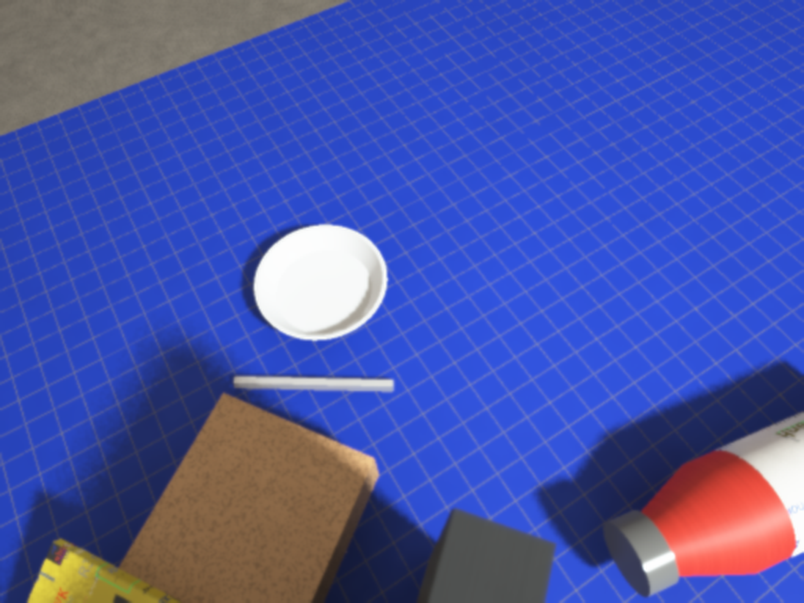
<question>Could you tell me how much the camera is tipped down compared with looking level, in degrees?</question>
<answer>About 62 deg.</answer>
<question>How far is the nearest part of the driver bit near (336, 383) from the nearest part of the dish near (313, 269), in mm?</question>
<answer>About 20 mm.</answer>
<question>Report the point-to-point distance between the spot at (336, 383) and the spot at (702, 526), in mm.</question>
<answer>About 171 mm.</answer>
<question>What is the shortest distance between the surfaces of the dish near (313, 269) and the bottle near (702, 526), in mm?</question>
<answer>About 145 mm.</answer>
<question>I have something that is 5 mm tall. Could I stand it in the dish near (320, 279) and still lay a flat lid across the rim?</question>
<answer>Yes.</answer>
